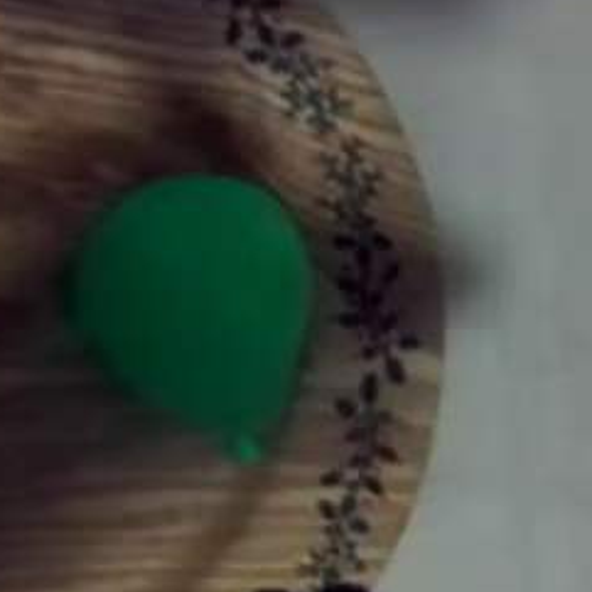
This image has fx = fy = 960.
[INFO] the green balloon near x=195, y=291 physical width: 6.5 centimeters
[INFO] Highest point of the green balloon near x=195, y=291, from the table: 5.2 centimeters
